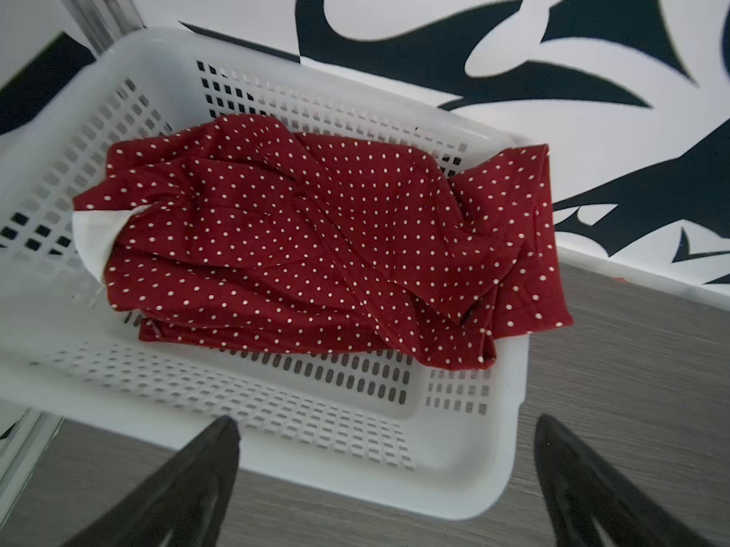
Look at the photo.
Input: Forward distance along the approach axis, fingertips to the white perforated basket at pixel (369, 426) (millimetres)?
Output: approximately 91 millimetres
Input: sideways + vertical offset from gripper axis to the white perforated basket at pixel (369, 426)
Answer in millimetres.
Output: 7 millimetres to the left, then 117 millimetres down
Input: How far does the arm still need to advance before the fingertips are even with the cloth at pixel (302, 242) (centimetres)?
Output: approximately 20.6 centimetres
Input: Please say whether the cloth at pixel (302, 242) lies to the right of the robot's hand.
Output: nope
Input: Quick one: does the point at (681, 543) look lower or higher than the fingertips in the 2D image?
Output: lower
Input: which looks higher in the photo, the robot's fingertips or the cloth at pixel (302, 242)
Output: the cloth at pixel (302, 242)
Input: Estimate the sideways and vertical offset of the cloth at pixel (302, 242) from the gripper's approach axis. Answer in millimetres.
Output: 71 millimetres to the left, then 26 millimetres down
